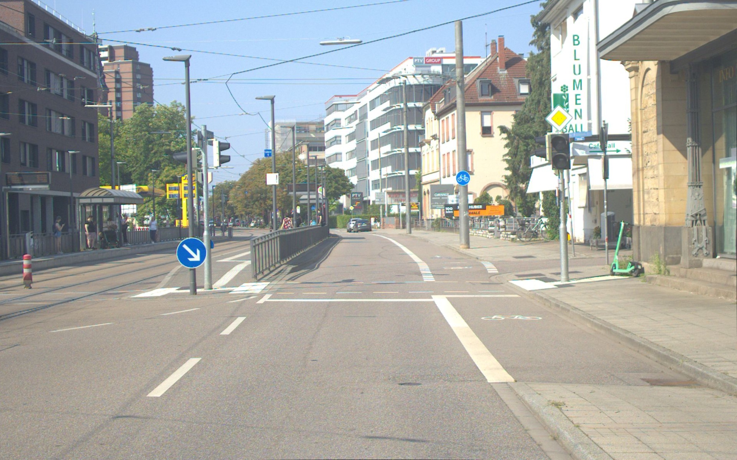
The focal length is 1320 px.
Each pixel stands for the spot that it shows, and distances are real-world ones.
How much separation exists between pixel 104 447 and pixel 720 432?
4.19 m

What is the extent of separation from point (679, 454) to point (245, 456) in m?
2.75

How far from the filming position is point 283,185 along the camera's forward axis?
120ft

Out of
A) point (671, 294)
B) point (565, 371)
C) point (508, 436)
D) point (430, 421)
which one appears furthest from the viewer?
point (671, 294)

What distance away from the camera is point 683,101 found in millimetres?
24659

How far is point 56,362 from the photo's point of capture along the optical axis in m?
14.4

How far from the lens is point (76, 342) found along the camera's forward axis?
55.3ft

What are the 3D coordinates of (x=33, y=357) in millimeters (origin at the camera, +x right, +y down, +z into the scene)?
(-3772, 1495, 14904)

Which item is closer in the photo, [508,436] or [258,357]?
[508,436]

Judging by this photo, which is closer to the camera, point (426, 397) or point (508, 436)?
point (508, 436)

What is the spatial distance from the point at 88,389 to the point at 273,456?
396 centimetres

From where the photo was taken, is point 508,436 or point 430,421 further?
point 430,421

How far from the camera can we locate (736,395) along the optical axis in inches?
444

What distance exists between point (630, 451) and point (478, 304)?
593 inches

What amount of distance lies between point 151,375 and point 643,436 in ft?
18.2

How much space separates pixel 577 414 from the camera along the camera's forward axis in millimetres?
9756

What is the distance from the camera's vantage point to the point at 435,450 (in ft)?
29.0

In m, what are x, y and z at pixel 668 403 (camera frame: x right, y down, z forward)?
(2.56, 1.49, 11.12)

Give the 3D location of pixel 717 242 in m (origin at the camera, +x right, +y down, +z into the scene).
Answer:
(6.17, 0.29, 23.07)

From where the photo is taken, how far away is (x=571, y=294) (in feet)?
83.1

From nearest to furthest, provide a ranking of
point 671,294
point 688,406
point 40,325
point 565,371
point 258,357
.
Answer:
point 688,406 < point 565,371 < point 258,357 < point 40,325 < point 671,294

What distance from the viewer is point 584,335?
17549 mm

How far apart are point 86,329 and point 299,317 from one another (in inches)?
131
